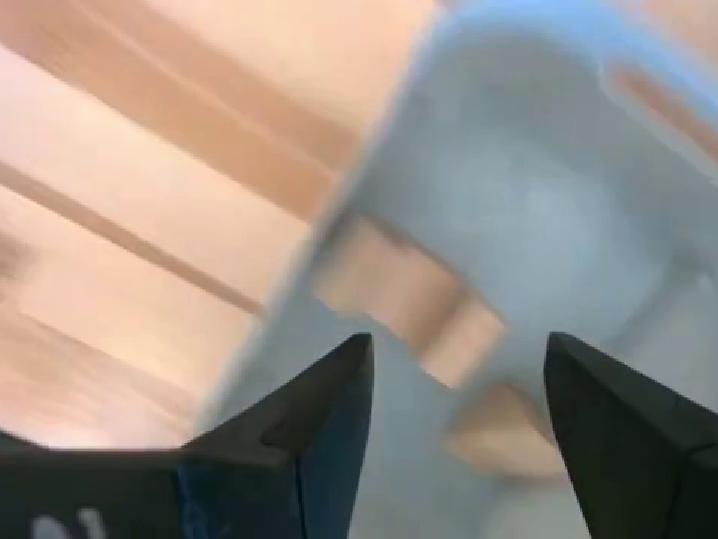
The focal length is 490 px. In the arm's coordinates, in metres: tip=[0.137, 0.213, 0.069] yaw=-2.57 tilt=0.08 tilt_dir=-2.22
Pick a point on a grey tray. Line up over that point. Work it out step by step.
Grey tray: at (558, 225)
Where the gripper would land: (422, 249)
Gap right in the image ≈ 0.054 m
Gap up in the image ≈ 0.008 m
Image right, in the arm's axes = (cos(yaw), sin(yaw)) = (cos(-2.57), sin(-2.57)) = (-0.841, -0.541)
Image up, in the arm's axes = (-sin(yaw), cos(yaw)) = (0.541, -0.841)
Move = gap right * image right + gap up * image up = 0.054 * (-0.841, -0.541) + 0.008 * (0.541, -0.841) = (-0.041, -0.036) m
New position = tip + move = (0.137, 0.213) + (-0.041, -0.036) = (0.096, 0.177) m
Distance to move = sqrt((-0.041)^2 + (-0.036)^2) = 0.055 m
Lined up to begin with (within 0.02 m)? 0.055 >= 0.02, so no
